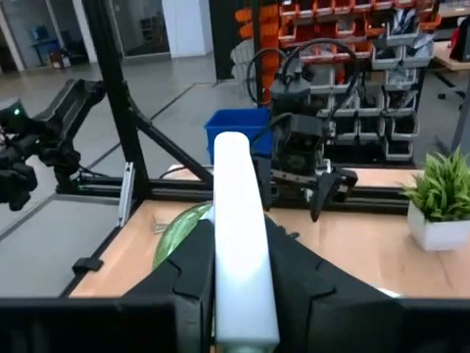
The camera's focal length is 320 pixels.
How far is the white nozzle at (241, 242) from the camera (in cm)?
9.2
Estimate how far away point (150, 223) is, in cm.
71.7
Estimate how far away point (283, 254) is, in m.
0.08
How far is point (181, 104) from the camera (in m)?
4.21
